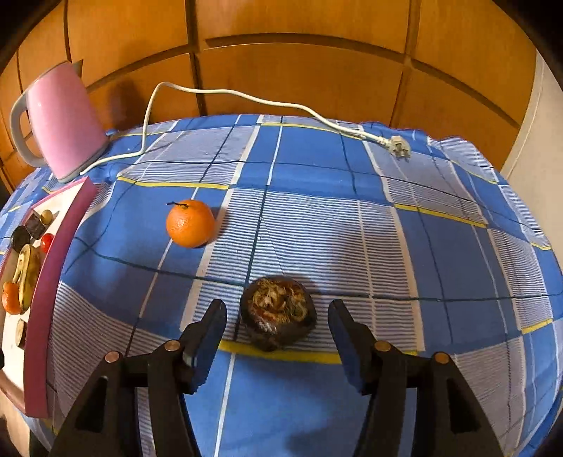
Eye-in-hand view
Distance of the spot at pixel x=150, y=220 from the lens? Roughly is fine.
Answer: 193 millimeters
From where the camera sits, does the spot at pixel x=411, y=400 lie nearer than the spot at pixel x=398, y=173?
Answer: yes
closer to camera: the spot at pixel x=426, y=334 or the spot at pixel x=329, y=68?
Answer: the spot at pixel x=426, y=334
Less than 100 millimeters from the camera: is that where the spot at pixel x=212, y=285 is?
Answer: no
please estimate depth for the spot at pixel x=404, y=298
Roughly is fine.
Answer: 147 millimeters
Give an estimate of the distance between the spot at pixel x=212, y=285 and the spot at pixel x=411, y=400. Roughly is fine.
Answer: 170 millimeters
